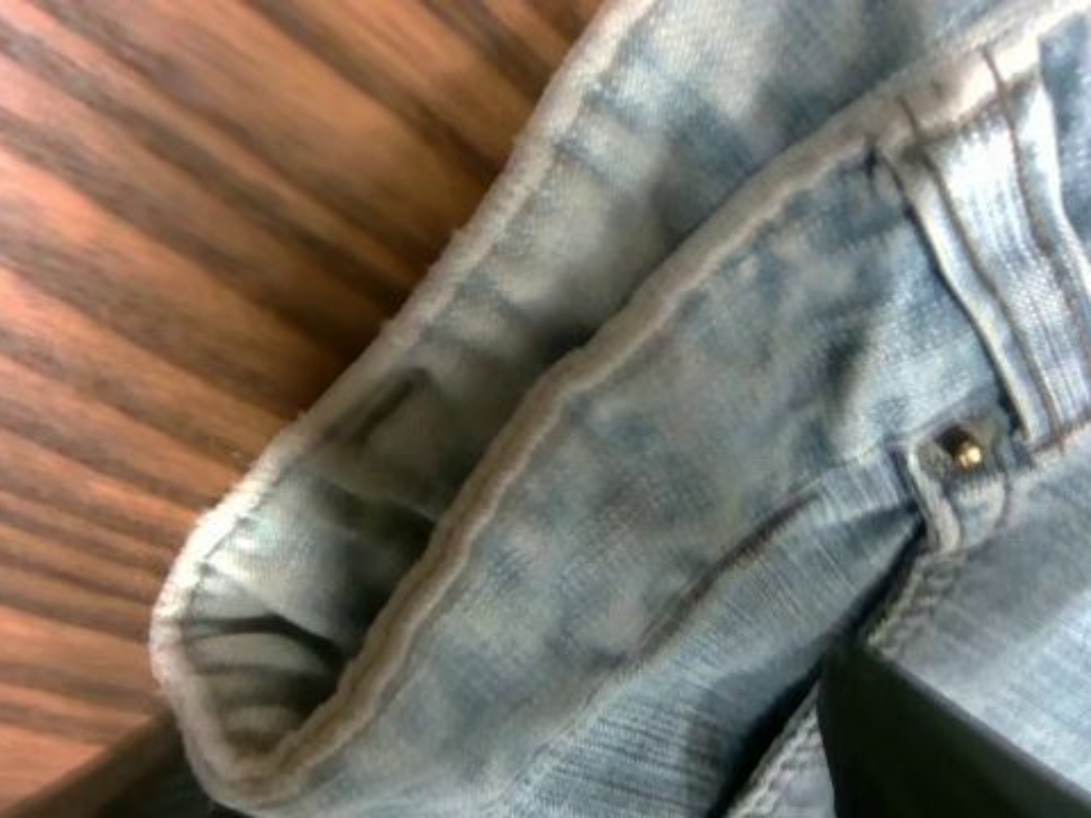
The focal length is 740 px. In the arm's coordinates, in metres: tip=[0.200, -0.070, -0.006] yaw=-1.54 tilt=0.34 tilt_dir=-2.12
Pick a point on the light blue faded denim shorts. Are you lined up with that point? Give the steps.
Light blue faded denim shorts: pixel (826, 376)
Spot straight below the gripper: (565, 671)
Offset right in the image ≈ 0.031 m
Offset up in the image ≈ 0.038 m
Image right, in the arm's axes = (cos(yaw), sin(yaw)) = (cos(-1.54), sin(-1.54)) = (0.031, -1.000)
Image up, in the arm's axes = (-sin(yaw), cos(yaw)) = (1.000, 0.031)
Move = offset right × image right + offset up × image up = 0.031 × (0.031, -1.000) + 0.038 × (1.000, 0.031) = (0.039, -0.030) m
Target = tip + move = (0.200, -0.070) + (0.039, -0.030) = (0.239, -0.100) m
Distance to move = √(0.039² + (-0.030)²) = 0.049 m
Lined up (within 0.02 m)? 0.049 ≥ 0.02, so no
